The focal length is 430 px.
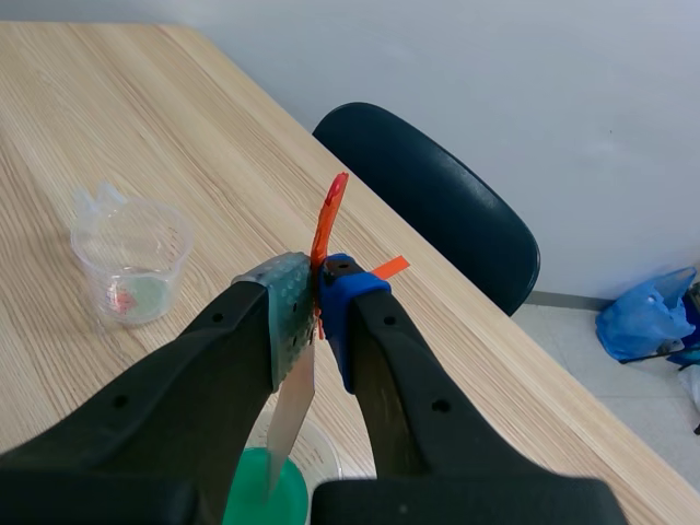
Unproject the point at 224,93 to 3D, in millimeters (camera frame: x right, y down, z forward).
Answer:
(-220, -280, 714)

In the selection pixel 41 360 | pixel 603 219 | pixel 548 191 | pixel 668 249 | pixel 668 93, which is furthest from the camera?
pixel 668 249

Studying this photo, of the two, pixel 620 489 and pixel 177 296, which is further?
pixel 620 489

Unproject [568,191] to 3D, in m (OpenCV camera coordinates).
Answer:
(0.656, -0.211, 1.317)

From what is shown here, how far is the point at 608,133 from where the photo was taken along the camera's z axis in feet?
3.840

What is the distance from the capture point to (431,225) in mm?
665

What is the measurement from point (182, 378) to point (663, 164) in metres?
1.583

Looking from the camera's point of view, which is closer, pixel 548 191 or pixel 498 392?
pixel 498 392

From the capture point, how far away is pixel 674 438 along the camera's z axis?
1600mm

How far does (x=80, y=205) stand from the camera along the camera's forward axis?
1.496 ft

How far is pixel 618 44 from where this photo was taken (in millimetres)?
975

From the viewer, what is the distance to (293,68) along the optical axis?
0.913 meters

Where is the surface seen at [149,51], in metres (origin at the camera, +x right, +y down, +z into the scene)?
(-0.353, -0.356, 0.723)

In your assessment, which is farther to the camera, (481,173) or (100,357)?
(481,173)

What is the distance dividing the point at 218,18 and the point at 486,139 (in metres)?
0.699

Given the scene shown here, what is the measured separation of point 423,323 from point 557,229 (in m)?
1.110

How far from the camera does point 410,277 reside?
57.0cm

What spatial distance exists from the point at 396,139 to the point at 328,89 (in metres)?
0.356

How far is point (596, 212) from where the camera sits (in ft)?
4.628

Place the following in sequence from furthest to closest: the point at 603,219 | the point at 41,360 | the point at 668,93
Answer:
1. the point at 603,219
2. the point at 668,93
3. the point at 41,360

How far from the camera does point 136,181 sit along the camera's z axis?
51.8cm

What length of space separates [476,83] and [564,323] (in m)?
1.221

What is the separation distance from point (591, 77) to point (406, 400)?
1.210 metres
